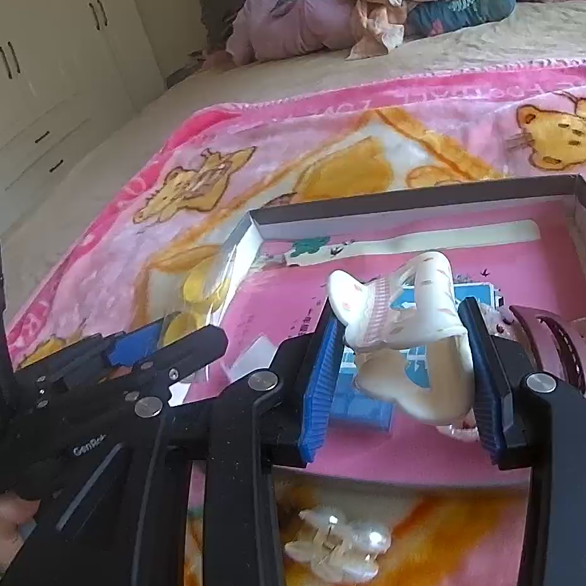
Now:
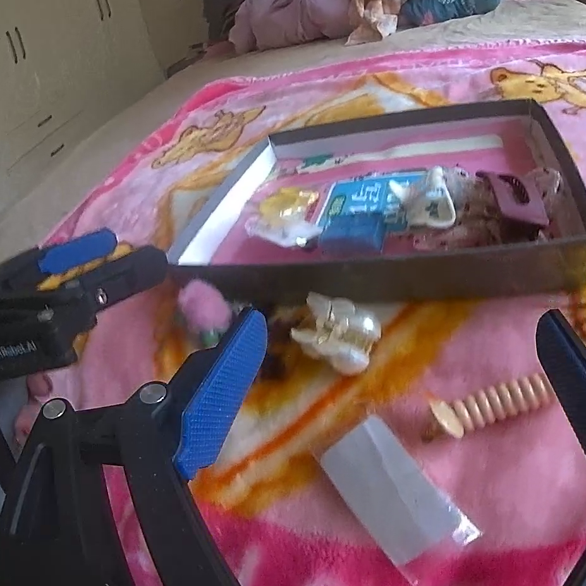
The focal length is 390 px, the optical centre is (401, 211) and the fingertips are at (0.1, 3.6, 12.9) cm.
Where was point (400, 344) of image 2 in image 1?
[414, 549]
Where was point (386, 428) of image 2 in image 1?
out of view
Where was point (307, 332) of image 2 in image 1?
[304, 547]
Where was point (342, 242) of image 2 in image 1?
[341, 422]
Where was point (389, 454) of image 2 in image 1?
out of view
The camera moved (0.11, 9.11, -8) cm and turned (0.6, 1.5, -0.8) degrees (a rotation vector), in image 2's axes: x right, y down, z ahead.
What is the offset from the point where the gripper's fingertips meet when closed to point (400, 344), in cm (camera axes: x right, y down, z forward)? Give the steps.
Same point in image 1: (414, 549)
Lens distortion: too large to triangulate
Estimated depth ≈ 21.6 cm
Right of the camera ≈ -0.1 cm
Down from the camera ≈ 7.7 cm
Offset = (right, down, depth) - fingertips = (-0.1, 7.7, 21.6) - (0.1, 3.6, 12.9) = (-0.2, 4.1, 8.7) cm
Between the fingers? no
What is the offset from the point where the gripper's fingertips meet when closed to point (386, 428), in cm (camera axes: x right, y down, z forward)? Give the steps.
Same point in image 1: out of view, so can't triangulate
Estimated depth ≈ 16.3 cm
Right of the camera ≈ -0.7 cm
Down from the camera ≈ 10.2 cm
Offset = (right, down, depth) - fingertips = (-0.7, 10.2, 16.3) - (0.1, 3.6, 12.9) = (-0.8, 6.6, 3.4) cm
Between the fingers? no
